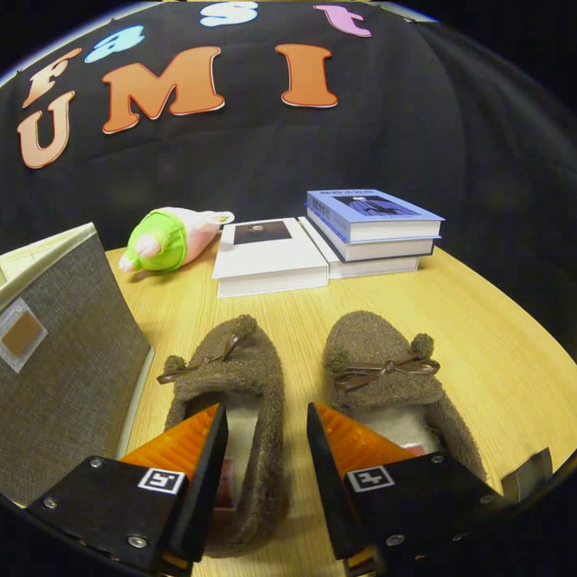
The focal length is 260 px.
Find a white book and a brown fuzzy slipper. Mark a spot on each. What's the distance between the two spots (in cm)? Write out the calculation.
White book: at (269, 261), depth ≈ 38.0 cm
Brown fuzzy slipper: at (383, 383), depth ≈ 13.2 cm
Offset across the image ≈ 13.3 cm
Depth offset = 38.0 − 13.2 = 24.8 cm
Straight-line distance = √(offset across the image² + depth offset²) = √(13.3² + 24.8²) = 28.1 cm
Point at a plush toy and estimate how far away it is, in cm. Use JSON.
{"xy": [173, 235], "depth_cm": 38.8}
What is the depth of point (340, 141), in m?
0.586
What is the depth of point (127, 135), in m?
0.508
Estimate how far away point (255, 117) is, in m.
0.530
